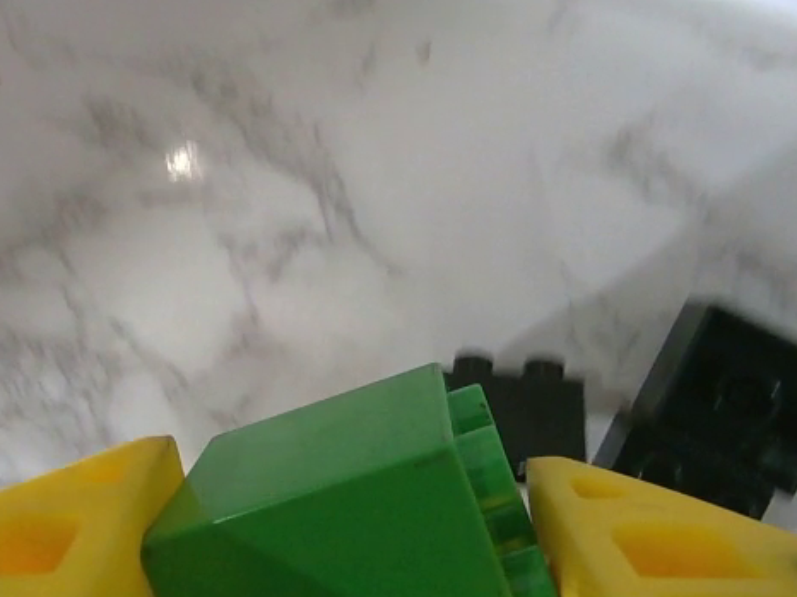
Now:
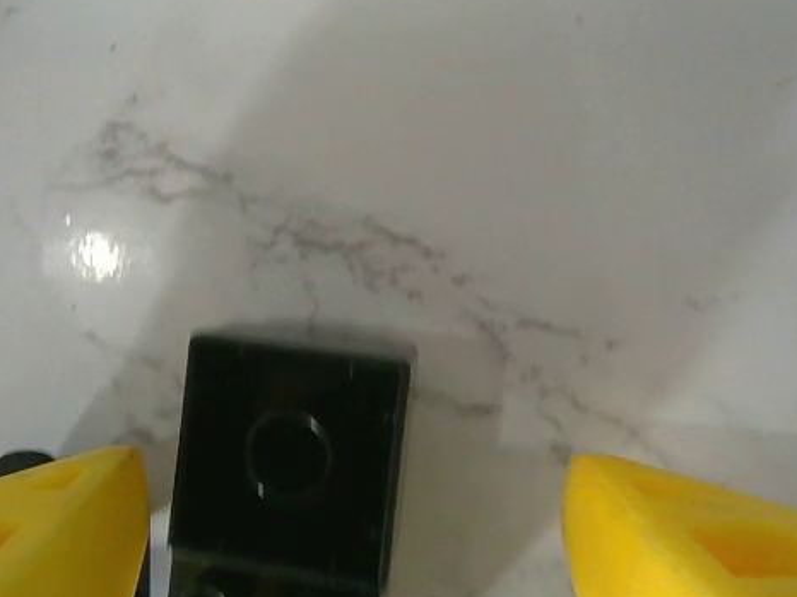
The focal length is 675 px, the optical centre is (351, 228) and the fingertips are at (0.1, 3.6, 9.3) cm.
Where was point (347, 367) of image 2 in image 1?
out of view
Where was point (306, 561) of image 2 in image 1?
[738, 463]
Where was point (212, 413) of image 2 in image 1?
[707, 353]
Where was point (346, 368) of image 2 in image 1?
out of view
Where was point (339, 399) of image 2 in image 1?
out of view
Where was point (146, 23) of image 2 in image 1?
[677, 71]
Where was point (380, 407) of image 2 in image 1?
out of view
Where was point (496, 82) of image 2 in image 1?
out of view
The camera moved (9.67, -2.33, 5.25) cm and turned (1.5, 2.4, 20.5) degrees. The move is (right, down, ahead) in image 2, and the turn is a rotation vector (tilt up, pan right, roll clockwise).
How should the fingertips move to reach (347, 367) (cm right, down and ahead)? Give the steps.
In image 1: out of view, so can't triangulate
Estimated depth ≈ 9.3 cm
Right of the camera = (x − centre x) × depth / focal length = (347 − 351) × 9.3 / 675 = -0.1 cm
Down from the camera = (y − centre y) × depth / focal length = (367 − 228) × 9.3 / 675 = 1.9 cm
Offset = (right, down, depth) − fingertips = (-0.1, 1.9, 9.3) − (0.1, 3.6, 9.3) = (-0.2, -1.7, 0.0) cm
Between the fingers? maybe
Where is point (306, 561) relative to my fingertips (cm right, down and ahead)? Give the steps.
In image 1: (738, 463)
Lens distortion: small
With the camera's turn undone = (738, 463) rotated by (-1.5, -2.4, -20.5) degrees = (763, 333)
Parallax in x = 763 − 306 = 457 px
Pixels from centre = 763 − 351 = 412 px
Depth = (focal length × move right − pixels from centre × move ahead) / parallax = (675 × 9.67 − 412 × 5.25) / 457 = (6527.25 − 2163) / 457 = 4364.25 / 457 = 9.5 cm
Right of the camera = (x − centre x) × depth / focal length = (306 − 351) × 9.5 / 675 = -0.6 cm
Down from the camera = (y − centre y) × depth / focal length = (561 − 228) × 9.5 / 675 = 4.7 cm
Offset = (right, down, depth) − fingertips = (-0.6, 4.7, 9.5) − (0.1, 3.6, 9.3) = (-0.7, 1.1, 0.2) cm
Between the fingers? maybe
